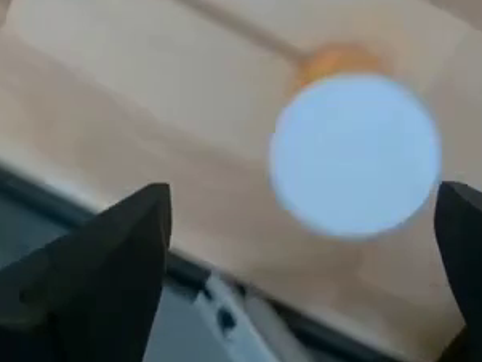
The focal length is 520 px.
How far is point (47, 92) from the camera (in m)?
0.209
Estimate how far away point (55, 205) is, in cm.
22.4
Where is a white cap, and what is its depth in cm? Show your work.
Position in the image: (354, 140)
Edge pixels: (269, 155), (439, 155)
Span in pixels = 439 - 269 = 170 px
Real span ~ 4.4 cm
Depth = focal length * real span / span in pixels = 520 * 4.4 / 170 = 13.5 cm
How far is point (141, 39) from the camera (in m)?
0.199
